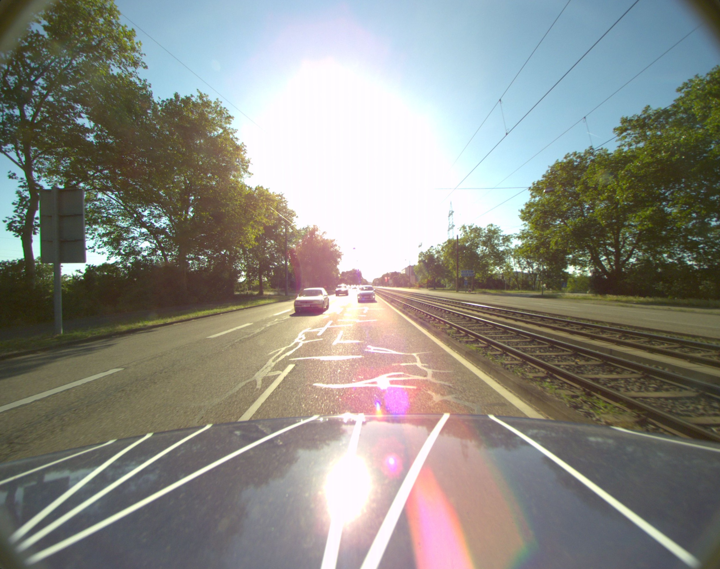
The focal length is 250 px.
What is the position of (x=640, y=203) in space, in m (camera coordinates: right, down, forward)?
(26.31, -7.87, 23.82)

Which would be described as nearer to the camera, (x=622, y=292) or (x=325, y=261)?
(x=622, y=292)

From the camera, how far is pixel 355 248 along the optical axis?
44.0 m

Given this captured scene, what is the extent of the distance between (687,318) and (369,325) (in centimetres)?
1658

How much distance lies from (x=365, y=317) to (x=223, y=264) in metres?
19.9

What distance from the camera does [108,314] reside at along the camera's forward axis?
1500 cm

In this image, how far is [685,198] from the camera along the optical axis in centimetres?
1660

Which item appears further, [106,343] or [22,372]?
[106,343]

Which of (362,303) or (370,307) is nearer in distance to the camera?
(370,307)

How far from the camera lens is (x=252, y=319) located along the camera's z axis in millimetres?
13309

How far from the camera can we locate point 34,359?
21.2 feet

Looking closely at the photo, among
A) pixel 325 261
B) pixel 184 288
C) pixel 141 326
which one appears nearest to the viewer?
pixel 141 326

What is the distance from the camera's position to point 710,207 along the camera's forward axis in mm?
15688

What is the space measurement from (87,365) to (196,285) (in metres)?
22.3

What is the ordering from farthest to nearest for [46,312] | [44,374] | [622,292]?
[622,292]
[46,312]
[44,374]

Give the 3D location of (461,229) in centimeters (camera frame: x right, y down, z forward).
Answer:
(2154, -1236, 5430)

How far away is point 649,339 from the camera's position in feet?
23.8

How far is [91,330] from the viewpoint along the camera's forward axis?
10278 millimetres

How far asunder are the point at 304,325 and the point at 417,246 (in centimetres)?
3663

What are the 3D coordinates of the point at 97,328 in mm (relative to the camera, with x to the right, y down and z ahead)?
(-10650, 1666, 10209)

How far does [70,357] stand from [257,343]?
14.9 ft

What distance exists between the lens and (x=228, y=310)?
16767 mm

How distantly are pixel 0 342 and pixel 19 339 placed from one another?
1.73 feet
